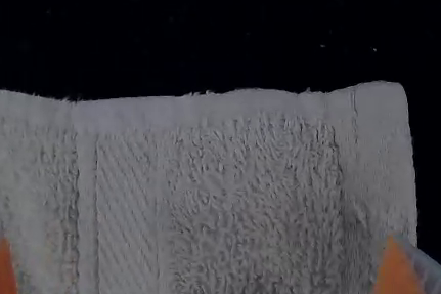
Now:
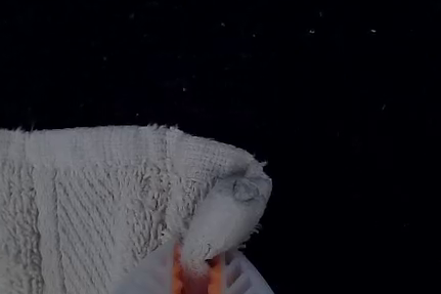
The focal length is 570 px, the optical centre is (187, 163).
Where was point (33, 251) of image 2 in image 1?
[71, 207]
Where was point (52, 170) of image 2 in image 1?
[94, 135]
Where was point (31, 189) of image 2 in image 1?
[73, 151]
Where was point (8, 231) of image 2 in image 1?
[49, 190]
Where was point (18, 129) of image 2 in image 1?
[65, 99]
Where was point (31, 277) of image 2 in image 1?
[66, 231]
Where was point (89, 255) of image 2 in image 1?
[123, 215]
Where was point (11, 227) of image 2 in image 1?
[53, 185]
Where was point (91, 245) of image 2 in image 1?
[125, 205]
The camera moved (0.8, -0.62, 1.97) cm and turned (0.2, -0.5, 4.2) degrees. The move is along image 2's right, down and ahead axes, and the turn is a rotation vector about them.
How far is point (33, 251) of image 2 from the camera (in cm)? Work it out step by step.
In image 1: (71, 207)
Lens distortion: too large to triangulate
Depth by eye ≈ 13.3 cm
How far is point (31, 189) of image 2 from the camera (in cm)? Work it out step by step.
In image 1: (73, 151)
Lens distortion: too large to triangulate
Depth by eye ≈ 13.2 cm
